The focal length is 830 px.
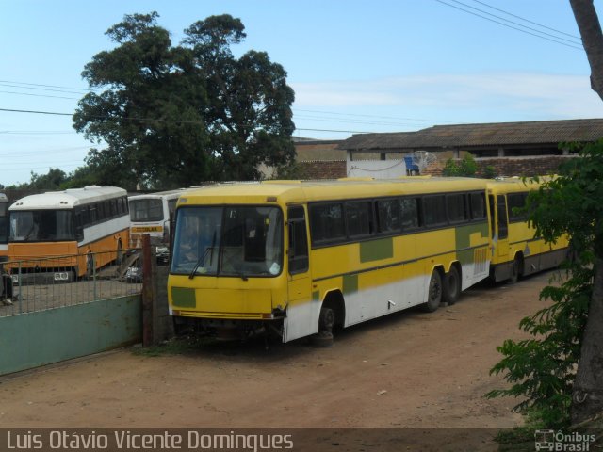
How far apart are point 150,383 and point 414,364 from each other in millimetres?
4212

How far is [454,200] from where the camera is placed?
66.5 ft

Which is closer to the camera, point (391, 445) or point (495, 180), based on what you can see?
point (391, 445)

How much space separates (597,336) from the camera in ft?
24.0

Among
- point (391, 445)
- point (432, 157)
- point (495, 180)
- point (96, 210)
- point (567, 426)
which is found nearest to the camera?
point (567, 426)

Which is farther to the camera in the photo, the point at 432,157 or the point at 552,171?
the point at 432,157

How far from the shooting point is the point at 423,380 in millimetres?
12141

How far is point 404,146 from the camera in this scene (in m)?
49.5

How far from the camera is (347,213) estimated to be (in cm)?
1561

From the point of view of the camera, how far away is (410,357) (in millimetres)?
13969

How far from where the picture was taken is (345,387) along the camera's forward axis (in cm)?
1181

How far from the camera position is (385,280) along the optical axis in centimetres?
1667

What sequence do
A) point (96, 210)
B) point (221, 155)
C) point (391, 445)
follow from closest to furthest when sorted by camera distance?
point (391, 445)
point (96, 210)
point (221, 155)

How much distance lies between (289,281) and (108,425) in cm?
443

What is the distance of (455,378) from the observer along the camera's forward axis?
40.2ft

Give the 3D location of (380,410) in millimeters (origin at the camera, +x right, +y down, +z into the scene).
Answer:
(994, 2328, 10484)

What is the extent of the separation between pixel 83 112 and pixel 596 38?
40226 mm

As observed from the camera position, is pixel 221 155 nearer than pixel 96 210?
No

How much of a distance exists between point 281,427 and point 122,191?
1074 inches

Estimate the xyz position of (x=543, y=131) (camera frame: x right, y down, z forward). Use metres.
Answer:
(13.87, -5.43, 47.59)

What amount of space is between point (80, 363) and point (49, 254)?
13591 millimetres

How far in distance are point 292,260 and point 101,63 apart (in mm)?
34209

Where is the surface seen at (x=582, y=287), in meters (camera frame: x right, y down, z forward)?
(2.62, 0.58, 7.74)
